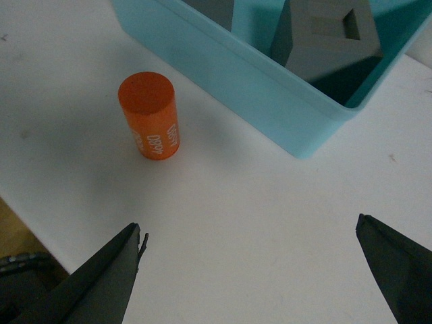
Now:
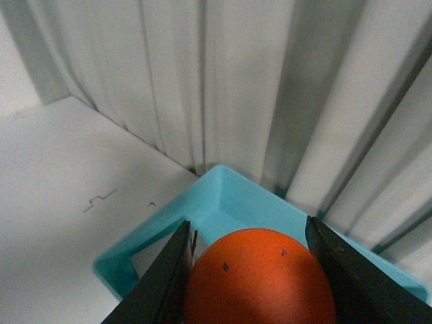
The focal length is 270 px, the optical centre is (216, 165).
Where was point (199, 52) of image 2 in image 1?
out of view
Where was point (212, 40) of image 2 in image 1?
out of view
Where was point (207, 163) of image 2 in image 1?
out of view
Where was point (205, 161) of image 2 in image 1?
out of view
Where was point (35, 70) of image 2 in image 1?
out of view
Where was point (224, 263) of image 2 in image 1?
moved
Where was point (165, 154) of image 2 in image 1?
out of view
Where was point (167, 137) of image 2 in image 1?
out of view
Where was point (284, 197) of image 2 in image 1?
out of view
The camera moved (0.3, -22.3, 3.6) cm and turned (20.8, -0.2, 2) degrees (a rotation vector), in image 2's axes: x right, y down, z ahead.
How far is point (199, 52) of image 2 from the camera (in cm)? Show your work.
Same point in image 1: out of view, so can't triangulate
Depth by eye: about 34.0 cm
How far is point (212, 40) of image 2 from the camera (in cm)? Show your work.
Same point in image 1: out of view, so can't triangulate
Depth by eye: about 31.5 cm
